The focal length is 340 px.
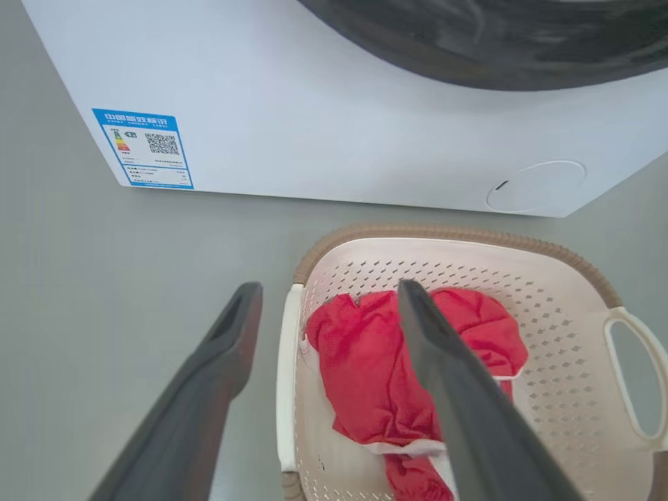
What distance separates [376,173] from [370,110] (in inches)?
3.74

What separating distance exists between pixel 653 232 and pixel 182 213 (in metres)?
0.70

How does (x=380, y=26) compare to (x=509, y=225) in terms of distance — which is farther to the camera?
(x=509, y=225)

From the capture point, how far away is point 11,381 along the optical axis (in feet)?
1.00

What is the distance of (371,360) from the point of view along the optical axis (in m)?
0.33

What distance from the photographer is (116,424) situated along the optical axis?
30.8 cm

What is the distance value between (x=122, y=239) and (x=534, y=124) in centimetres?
44.2

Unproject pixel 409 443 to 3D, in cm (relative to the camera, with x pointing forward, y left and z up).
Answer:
(28.5, -6.3, -16.1)

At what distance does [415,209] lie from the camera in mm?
451

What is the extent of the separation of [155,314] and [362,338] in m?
0.21

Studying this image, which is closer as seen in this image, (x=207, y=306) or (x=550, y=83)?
(x=550, y=83)

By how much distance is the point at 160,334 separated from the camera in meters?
0.34

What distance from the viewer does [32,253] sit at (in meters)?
0.35

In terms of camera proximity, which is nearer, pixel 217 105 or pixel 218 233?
pixel 217 105

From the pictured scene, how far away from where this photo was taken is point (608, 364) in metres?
0.28

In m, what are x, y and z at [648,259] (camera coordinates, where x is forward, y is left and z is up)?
(0.502, -0.478, -0.015)

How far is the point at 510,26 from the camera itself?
8.01 inches

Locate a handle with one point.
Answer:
(288, 376)
